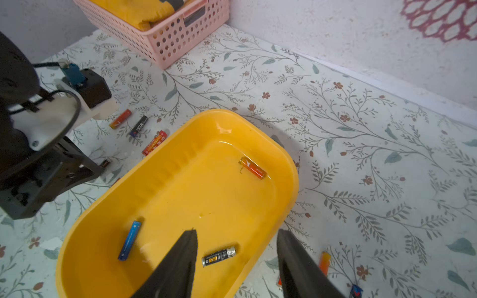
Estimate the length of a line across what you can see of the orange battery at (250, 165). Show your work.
Physical size ≈ 4.5 cm
Edges: (240, 158), (264, 176)
Size in the image = sqrt((264 - 240)^2 + (176 - 158)^2) = 30 px
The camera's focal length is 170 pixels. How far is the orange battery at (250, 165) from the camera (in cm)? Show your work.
Distance = focal length * physical size / size in the image = 170 * 4.5 / 30 = 25.5 cm
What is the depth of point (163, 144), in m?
0.218
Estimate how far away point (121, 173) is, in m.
0.273
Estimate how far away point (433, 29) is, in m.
0.265
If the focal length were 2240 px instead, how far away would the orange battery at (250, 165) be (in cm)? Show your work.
Distance = focal length * physical size / size in the image = 2240 * 4.5 / 30 = 336.0 cm
